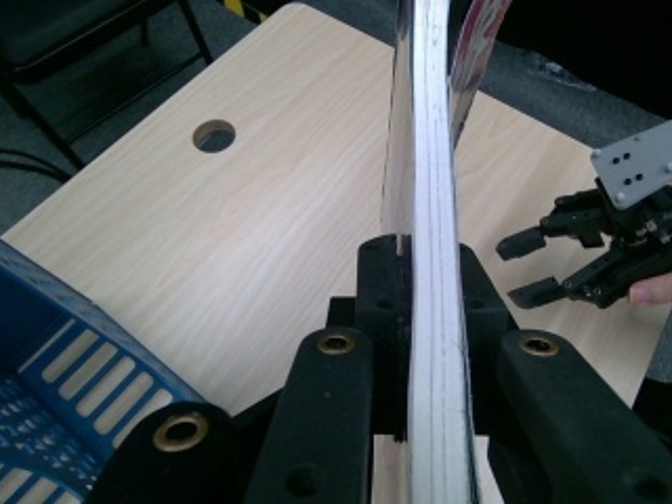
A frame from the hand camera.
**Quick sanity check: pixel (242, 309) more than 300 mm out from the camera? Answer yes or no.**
Yes

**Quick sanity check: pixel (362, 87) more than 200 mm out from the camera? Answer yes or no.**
Yes

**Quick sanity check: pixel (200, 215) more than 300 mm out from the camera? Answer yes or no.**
Yes

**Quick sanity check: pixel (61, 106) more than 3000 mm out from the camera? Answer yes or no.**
No

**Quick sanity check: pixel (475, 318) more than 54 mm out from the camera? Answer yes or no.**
Yes

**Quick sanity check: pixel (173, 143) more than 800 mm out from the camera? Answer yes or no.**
No

